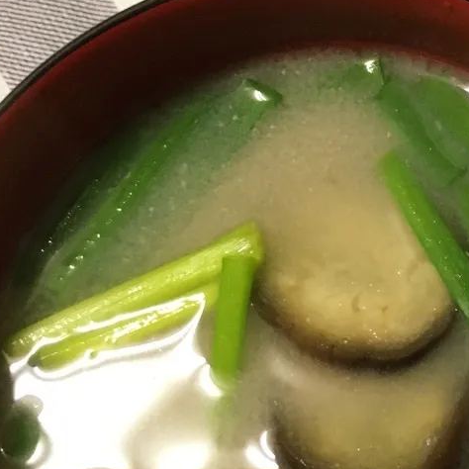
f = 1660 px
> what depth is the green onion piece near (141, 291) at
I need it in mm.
Around 257 mm.
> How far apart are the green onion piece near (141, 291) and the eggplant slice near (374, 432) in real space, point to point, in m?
Around 0.042 m.
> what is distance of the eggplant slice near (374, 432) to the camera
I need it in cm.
Around 25.3 cm.
